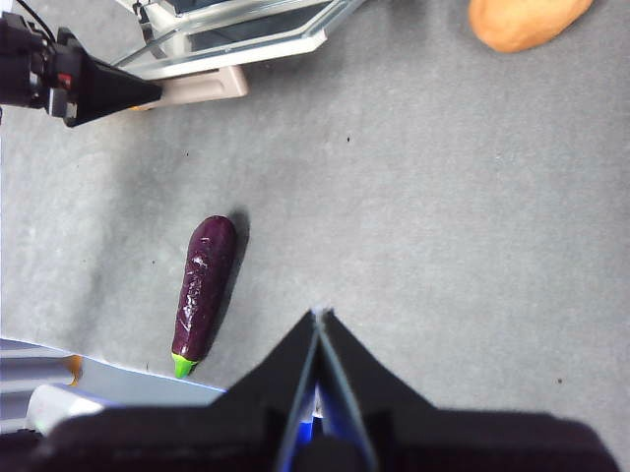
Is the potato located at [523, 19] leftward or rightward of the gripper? Right.
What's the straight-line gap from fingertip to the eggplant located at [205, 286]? 32.7 centimeters.
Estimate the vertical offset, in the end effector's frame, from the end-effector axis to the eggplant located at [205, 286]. Down: 13.4 centimeters.
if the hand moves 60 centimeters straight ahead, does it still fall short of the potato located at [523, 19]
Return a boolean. False
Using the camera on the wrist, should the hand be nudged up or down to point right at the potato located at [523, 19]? Up.
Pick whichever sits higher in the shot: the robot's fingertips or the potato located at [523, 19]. The potato located at [523, 19].
